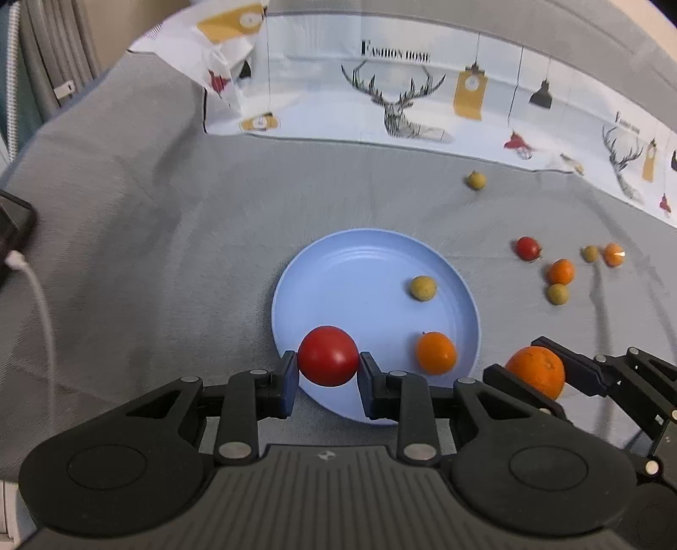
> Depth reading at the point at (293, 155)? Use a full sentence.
The distance from the camera to the point at (293, 155) is 16.5 in.
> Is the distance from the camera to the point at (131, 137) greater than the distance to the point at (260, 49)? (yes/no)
no
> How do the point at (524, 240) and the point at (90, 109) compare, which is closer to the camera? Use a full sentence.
When the point at (524, 240) and the point at (90, 109) are compared by distance to the camera, the closer is the point at (90, 109).
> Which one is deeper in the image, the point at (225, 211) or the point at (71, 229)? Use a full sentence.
Between the point at (71, 229) and the point at (225, 211), the one lying at greater depth is the point at (225, 211).
